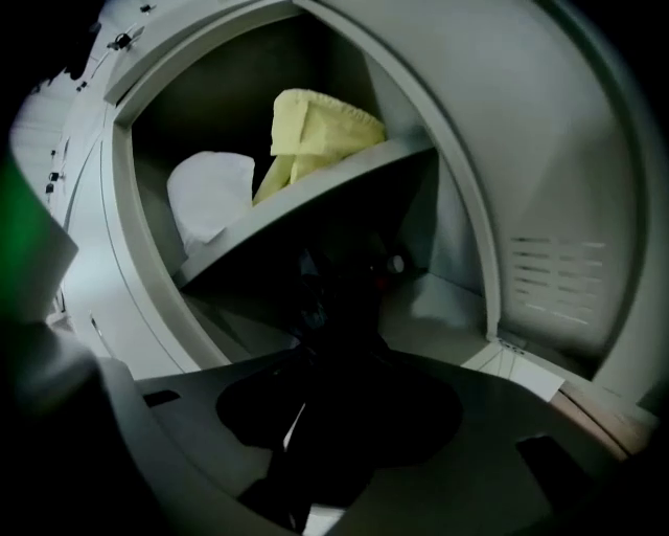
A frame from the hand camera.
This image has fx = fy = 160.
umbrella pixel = Not found.
the surface at [355, 149] to the surface at [314, 144] dist (mm) = 39
the yellow cloth range from camera (mm) = 105
distance from camera to the surface at [238, 165] (mm) = 151
the surface at [297, 137] to the shelf at [341, 173] straight line (mm) = 48
